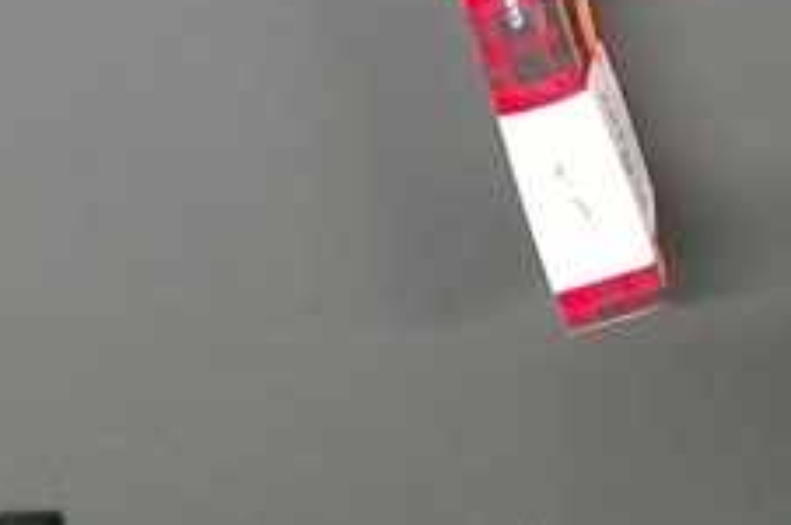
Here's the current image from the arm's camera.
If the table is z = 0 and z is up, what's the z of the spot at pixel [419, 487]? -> It's 0.0 cm up.
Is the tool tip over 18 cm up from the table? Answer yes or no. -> Yes
